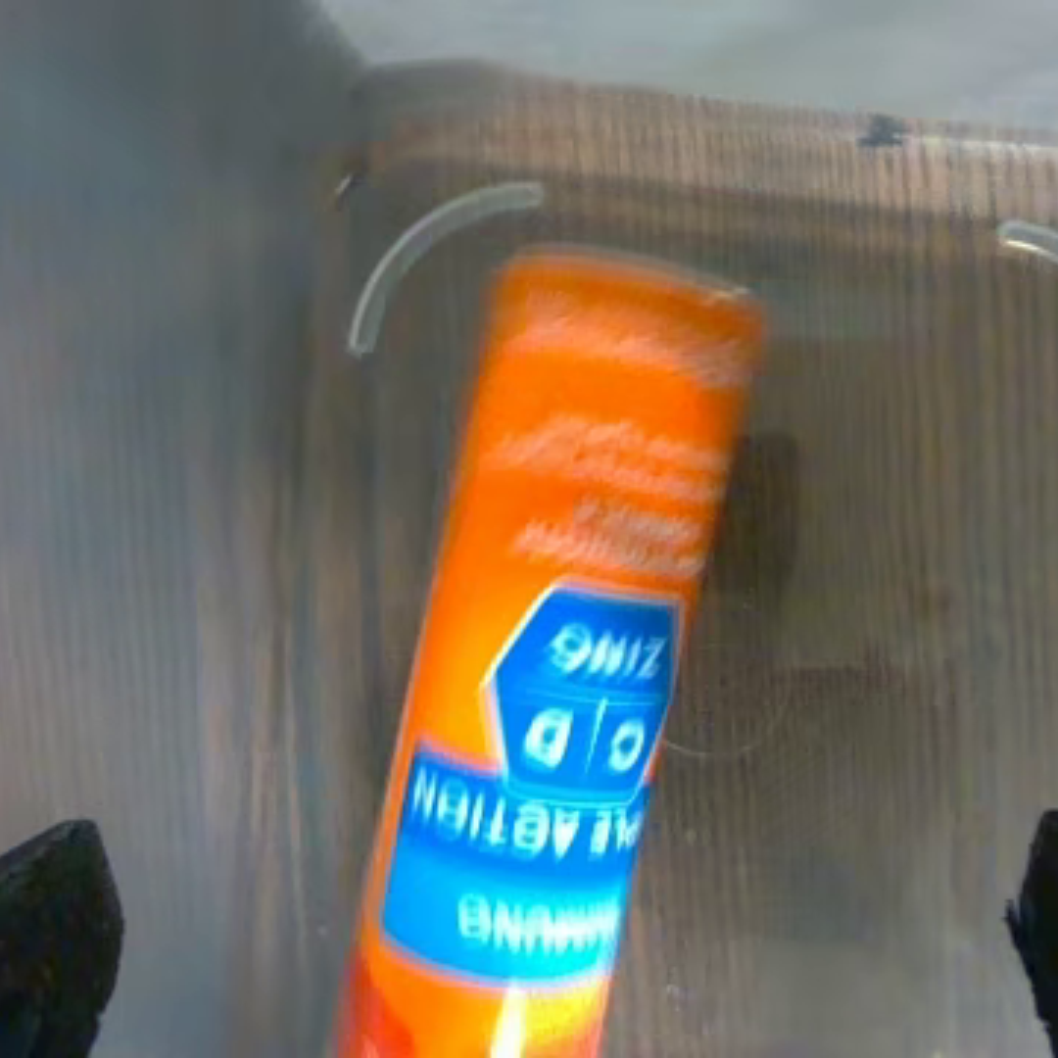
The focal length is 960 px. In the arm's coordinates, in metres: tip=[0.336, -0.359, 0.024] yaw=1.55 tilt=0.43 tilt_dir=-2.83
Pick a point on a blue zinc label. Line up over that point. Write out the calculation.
Blue zinc label: pixel (518, 836)
Spot straight below the gripper: (568, 869)
Offset right in the picture ≈ -0.005 m
Offset up in the picture ≈ 0.004 m
Picture right, in the arm's axes = (cos(yaw), sin(yaw)) = (cos(1.55), sin(1.55)) = (0.021, 1.000)
Picture up, in the arm's axes = (-sin(yaw), cos(yaw)) = (-1.000, 0.021)
Move = offset right × picture right + offset up × picture up = -0.005 × (0.021, 1.000) + 0.004 × (-1.000, 0.021) = (-0.004, -0.005) m
Target = tip + move = (0.336, -0.359) + (-0.004, -0.005) = (0.332, -0.364) m
Distance to move = √((-0.004)² + (-0.005)²) = 0.006 m
Lined up before moving (within 0.02 m)? 0.006 < 0.02, so yes
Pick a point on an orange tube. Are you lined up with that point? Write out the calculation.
Orange tube: pixel (621, 336)
Spot straight below the gripper: (568, 869)
Offset right in the picture ≈ 0.005 m
Offset up in the picture ≈ 0.052 m
Picture right, in the arm's axes = (cos(yaw), sin(yaw)) = (cos(1.55), sin(1.55)) = (0.021, 1.000)
Picture up, in the arm's axes = (-sin(yaw), cos(yaw)) = (-1.000, 0.021)
Move = offset right × picture right + offset up × picture up = 0.005 × (0.021, 1.000) + 0.052 × (-1.000, 0.021) = (-0.052, 0.006) m
Target = tip + move = (0.336, -0.359) + (-0.052, 0.006) = (0.284, -0.353) m
Distance to move = √((-0.052)² + 0.006²) = 0.052 m
Lined up (within 0.02 m)? 0.052 ≥ 0.02, so no
